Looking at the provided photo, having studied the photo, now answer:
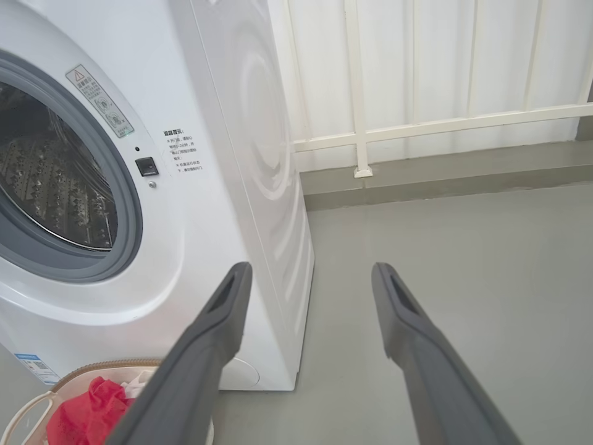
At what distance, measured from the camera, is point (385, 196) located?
1.191 metres

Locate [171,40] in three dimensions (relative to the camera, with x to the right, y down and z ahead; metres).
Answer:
(-0.115, -0.166, 0.290)

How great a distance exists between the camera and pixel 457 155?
1.298 meters

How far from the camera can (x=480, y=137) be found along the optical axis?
1.271 m

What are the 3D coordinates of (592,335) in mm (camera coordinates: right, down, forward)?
(581, 220, 554)

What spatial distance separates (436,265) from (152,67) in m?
0.786

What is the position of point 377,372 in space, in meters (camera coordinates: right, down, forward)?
(0.159, 0.297, 0.578)

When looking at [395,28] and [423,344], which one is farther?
[395,28]

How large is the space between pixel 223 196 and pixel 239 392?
43.5 cm

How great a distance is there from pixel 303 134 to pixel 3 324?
1091 mm

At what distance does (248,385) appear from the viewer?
55.3 centimetres

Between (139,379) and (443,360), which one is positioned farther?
(139,379)

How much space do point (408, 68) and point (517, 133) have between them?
54.8 centimetres

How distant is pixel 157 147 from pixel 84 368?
0.465 metres

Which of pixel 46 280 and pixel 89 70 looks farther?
pixel 46 280

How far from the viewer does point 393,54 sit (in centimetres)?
112.5

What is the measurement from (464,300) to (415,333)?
735mm

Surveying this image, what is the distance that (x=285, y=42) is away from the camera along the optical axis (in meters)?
1.138

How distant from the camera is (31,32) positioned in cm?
31.7

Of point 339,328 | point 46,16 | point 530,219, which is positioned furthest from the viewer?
point 530,219

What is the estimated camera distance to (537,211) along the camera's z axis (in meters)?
0.961

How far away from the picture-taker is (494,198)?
1082 millimetres

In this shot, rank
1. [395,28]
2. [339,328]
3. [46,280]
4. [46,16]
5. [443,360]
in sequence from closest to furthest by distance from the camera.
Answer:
1. [443,360]
2. [46,16]
3. [46,280]
4. [339,328]
5. [395,28]
